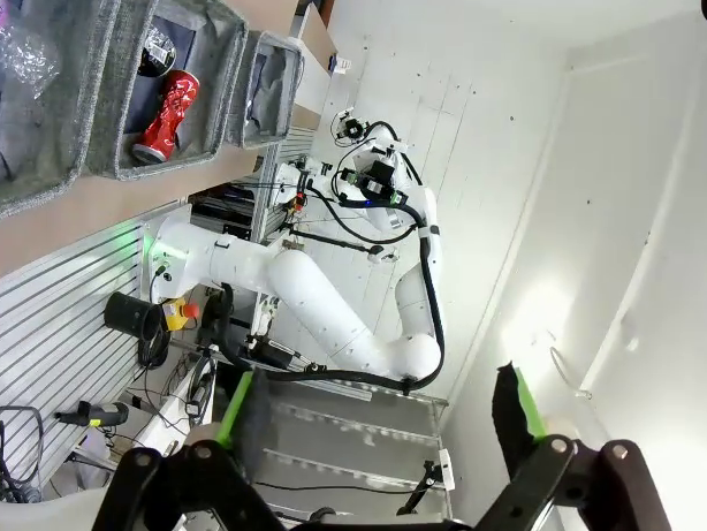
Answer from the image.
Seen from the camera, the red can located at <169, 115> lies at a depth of 47.8 cm.
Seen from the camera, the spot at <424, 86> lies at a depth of 323.1 cm.
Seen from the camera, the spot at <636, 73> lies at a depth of 211.1 cm.
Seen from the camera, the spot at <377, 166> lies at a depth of 92.8 cm.
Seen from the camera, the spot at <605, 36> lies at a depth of 251.8 cm.
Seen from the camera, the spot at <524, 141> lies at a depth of 330.4 cm.
